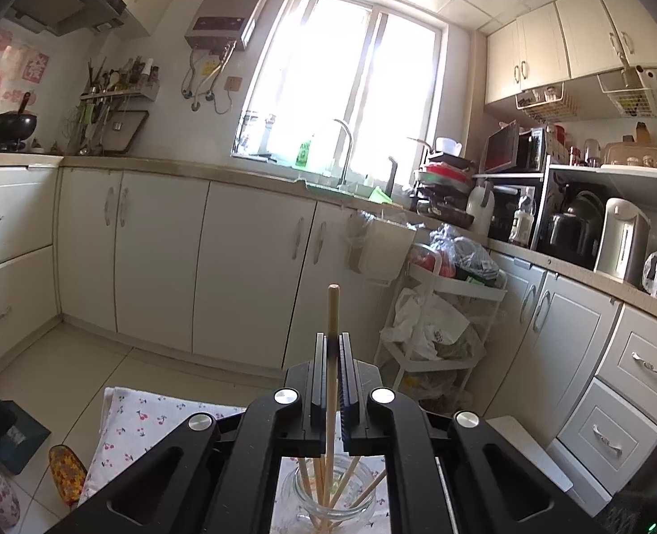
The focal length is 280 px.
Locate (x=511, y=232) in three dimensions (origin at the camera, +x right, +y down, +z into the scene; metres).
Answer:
(0.775, -0.151, 0.979)

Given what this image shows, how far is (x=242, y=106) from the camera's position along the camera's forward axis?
4.130 feet

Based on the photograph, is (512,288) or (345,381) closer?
(345,381)

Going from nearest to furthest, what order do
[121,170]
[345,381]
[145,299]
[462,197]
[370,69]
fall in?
[345,381]
[121,170]
[145,299]
[462,197]
[370,69]

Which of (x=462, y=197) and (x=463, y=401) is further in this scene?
(x=462, y=197)

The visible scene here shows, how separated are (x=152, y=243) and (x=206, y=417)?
1.001 meters

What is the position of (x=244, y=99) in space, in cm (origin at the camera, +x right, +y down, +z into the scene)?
(-45.0, -90.7, 125.0)

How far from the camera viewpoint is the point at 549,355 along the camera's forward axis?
2.122 ft

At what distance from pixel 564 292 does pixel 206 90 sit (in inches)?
72.51

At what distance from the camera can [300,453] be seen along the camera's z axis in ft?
0.209

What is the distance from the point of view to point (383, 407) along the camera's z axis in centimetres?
7.1

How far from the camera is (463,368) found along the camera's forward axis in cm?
97.5

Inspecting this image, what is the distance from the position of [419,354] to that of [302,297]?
45.4cm

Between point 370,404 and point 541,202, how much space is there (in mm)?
1294

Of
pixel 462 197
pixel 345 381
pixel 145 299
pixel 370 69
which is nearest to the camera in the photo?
pixel 345 381

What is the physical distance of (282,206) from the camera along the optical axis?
0.900 metres

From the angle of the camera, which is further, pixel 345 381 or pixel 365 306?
pixel 365 306

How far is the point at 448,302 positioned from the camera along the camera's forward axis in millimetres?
858

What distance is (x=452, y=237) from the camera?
0.897 metres

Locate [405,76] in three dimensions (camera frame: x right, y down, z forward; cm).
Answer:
(49.8, -123.7, 143.1)

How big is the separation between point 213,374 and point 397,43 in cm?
218.3

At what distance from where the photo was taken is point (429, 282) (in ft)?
2.603

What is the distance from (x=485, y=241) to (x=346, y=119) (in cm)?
102.2
